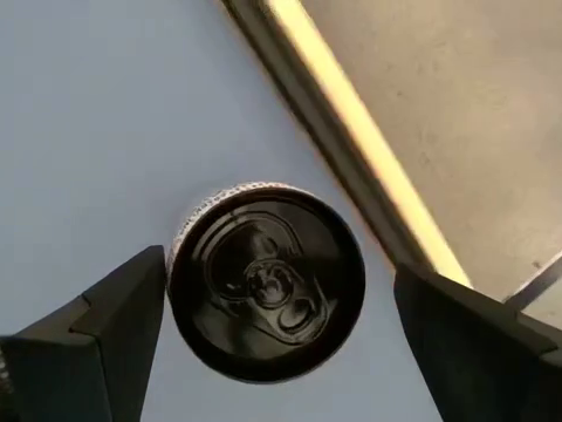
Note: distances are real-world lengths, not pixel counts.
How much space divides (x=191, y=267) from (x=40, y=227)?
19.7 cm

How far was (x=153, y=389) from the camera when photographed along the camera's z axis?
0.865 feet

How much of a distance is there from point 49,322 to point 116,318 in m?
0.010

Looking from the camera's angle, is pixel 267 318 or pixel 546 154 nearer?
pixel 267 318

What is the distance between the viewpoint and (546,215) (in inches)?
51.16

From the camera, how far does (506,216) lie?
125.9cm

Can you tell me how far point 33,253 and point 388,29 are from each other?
3.801 feet

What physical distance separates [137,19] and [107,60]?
0.115ft

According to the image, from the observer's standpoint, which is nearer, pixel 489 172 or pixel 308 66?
pixel 308 66

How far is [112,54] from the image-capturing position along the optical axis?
0.817 feet

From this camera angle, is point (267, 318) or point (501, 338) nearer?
point (501, 338)

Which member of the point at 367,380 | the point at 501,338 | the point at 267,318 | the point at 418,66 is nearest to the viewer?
the point at 501,338

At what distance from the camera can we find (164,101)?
0.258m

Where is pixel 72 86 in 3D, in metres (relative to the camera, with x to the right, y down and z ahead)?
(-0.138, -0.083, 0.244)

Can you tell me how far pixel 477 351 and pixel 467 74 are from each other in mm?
1342

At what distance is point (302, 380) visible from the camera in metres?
0.291

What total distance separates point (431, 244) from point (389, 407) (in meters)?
0.137

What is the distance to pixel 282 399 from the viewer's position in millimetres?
287

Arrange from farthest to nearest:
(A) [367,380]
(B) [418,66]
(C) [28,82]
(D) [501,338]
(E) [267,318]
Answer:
(B) [418,66] > (A) [367,380] > (C) [28,82] > (E) [267,318] > (D) [501,338]

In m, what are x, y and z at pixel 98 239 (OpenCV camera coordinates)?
(-0.123, 0.019, 0.251)

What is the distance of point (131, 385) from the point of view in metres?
0.073

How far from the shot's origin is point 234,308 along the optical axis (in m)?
0.098

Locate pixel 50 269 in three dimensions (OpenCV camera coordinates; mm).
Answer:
(-153, 39, 244)
